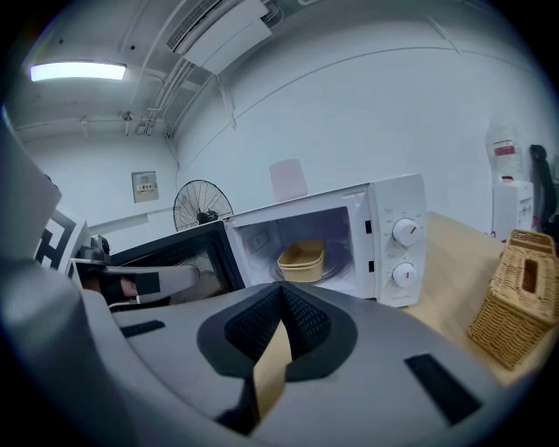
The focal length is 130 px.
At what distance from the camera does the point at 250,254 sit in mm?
420

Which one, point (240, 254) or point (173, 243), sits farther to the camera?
point (240, 254)

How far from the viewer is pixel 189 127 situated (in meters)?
2.036

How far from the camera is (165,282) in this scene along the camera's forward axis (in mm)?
103

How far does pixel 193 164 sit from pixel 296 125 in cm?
202.1

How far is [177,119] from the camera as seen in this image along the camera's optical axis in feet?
6.514

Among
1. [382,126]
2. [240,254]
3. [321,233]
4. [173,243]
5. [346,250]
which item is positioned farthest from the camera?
[382,126]

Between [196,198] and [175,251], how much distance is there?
1.193 m

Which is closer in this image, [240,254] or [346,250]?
[240,254]

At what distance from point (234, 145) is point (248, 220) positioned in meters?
1.585

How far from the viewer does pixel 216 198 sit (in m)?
1.131

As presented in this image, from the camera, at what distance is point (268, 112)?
46.49 inches

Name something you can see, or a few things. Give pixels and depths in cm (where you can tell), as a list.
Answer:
- woven tissue box (520, 298)
- yellow food container (300, 259): 40.2 cm

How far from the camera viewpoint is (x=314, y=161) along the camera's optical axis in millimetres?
1025

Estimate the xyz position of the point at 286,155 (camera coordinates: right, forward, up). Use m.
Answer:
(0.046, 1.155, 0.598)

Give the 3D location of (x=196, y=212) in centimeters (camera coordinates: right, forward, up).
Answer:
(-88.4, 123.6, 7.9)

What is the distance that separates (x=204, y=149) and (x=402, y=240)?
2.493 metres

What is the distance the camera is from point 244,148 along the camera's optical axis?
141.2cm
